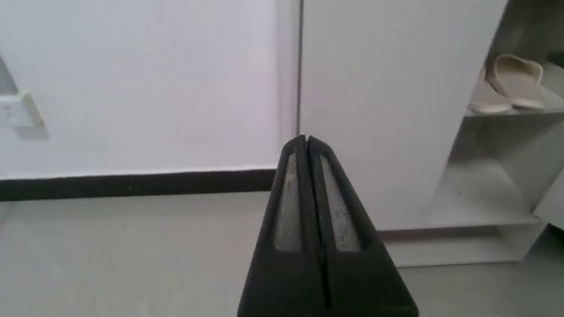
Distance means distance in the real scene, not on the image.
[INFO] point-to-point distance pixel (19, 38)–pixel (466, 196): 923 mm
[INFO] estimated 3D distance, pixel (553, 119) to pixel (388, 218): 344 mm
[INFO] depth to pixel (189, 296): 655 mm
[INFO] range to pixel (388, 218): 610 mm
[INFO] distance pixel (510, 150) to pixel (55, 45): 940 mm
[INFO] camera-to-pixel (19, 38) distance: 619 mm
